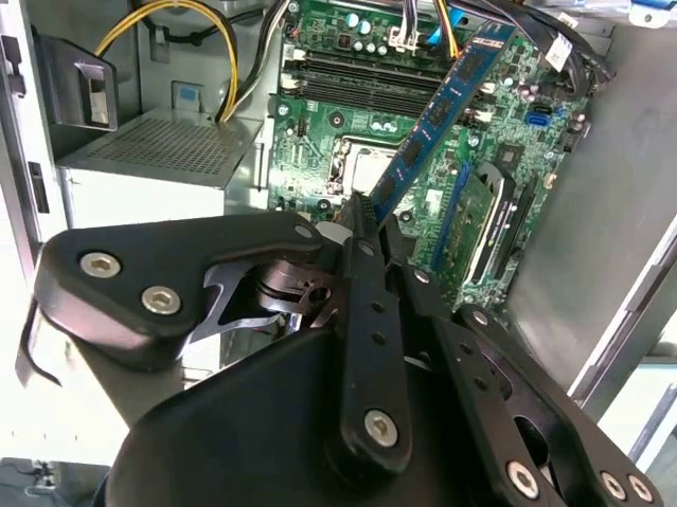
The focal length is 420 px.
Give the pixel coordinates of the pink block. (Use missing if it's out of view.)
missing

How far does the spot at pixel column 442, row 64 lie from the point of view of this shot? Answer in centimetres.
Maybe 31.0 cm.

